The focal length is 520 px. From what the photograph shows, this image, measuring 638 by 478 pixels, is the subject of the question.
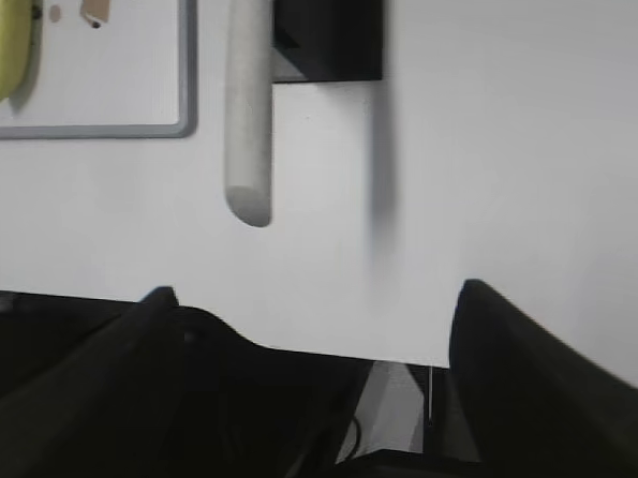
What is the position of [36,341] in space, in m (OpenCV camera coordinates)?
(-0.221, 0.080, 0.423)

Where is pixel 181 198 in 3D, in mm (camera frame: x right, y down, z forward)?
(-99, -29, 381)

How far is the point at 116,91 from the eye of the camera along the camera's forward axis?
0.38 meters

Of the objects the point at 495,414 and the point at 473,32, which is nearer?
the point at 495,414

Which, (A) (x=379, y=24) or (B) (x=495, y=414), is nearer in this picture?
(B) (x=495, y=414)

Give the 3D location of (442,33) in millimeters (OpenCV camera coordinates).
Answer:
(78, -130, 329)

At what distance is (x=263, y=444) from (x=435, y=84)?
27.4 centimetres

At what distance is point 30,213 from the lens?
41.2 cm

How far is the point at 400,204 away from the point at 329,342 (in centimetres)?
10.6

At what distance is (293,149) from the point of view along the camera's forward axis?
1.175 ft

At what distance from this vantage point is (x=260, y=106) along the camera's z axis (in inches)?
8.42

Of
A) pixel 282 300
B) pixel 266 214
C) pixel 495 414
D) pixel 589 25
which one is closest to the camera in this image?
pixel 495 414

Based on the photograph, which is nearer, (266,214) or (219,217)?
(266,214)

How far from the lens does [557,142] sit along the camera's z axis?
317mm

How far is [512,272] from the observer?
1.079ft

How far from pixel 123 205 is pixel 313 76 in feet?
0.56

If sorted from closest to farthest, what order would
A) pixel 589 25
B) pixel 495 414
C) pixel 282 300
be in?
pixel 495 414 → pixel 589 25 → pixel 282 300

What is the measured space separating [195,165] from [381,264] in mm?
150

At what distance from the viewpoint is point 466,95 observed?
1.075 ft

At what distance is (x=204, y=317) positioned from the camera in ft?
1.26

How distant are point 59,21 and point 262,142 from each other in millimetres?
270

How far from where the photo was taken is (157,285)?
0.39m

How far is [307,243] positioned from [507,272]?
13.1 centimetres
